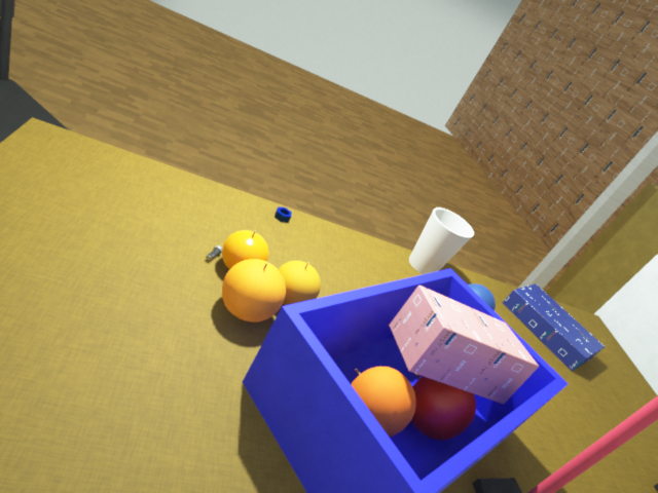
Query: Which one is farther, camera-wise: the surface at (435, 325) or the cup at pixel (439, 241)?
Result: cup at pixel (439, 241)
Query: Depth-wise, the surface at (516, 305) or the surface at (369, 376): which comes first?
Result: surface at (369, 376)
Query: Length of the straight line joining the cup at pixel (439, 241) and the box at pixel (553, 326), in millimeters? Just the number.
Result: 260
Query: The surface at (31, 211): less than 300 millimetres from camera? Answer yes or no.
Result: No
Query: The surface at (175, 210) — depth, in millimeters? Just the number.
Result: 687
